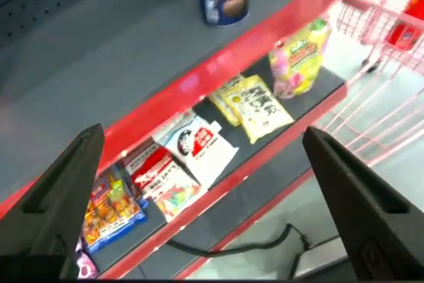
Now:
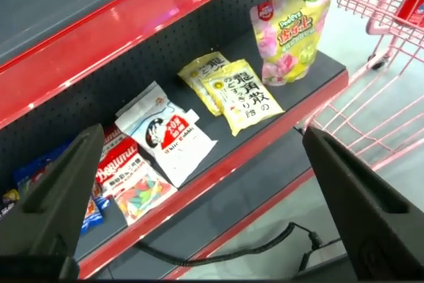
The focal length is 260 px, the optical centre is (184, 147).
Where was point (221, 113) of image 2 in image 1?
[239, 123]
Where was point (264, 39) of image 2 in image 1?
[278, 62]
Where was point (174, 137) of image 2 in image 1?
[202, 146]
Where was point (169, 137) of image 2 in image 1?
[198, 146]
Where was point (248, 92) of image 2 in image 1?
[262, 104]
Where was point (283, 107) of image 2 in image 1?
[293, 117]
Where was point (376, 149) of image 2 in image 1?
[371, 147]
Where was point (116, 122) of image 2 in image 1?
[152, 135]
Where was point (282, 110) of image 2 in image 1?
[292, 120]
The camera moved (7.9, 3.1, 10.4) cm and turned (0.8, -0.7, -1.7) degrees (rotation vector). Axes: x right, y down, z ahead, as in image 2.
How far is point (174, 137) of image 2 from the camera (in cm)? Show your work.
Match in image 1: (202, 146)
Lens distortion: small
Corrected for the turn = (202, 146) rotated by (-0.8, 0.7, 1.7) degrees = (205, 150)
Shift in x = 205 − 174 = 31 px
Pixels from centre = 205 − 184 = 21 px
Depth = (focal length × move right − pixels from centre × move ahead) / shift = (260 × 7.9 − 21 × 10.4) / 31 = (2054 − 218.4) / 31 = 1835.6 / 31 = 59.2 cm
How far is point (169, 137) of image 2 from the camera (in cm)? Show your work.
Match in image 1: (198, 146)
Lens distortion: small
Corrected for the turn = (198, 146) rotated by (-0.8, 0.7, 1.7) degrees = (201, 150)
Shift in x = 201 − 169 = 32 px
Pixels from centre = 201 − 184 = 17 px
Depth = (focal length × move right − pixels from centre × move ahead) / shift = (260 × 7.9 − 17 × 10.4) / 32 = (2054 − 176.8) / 32 = 1877.2 / 32 = 58.7 cm
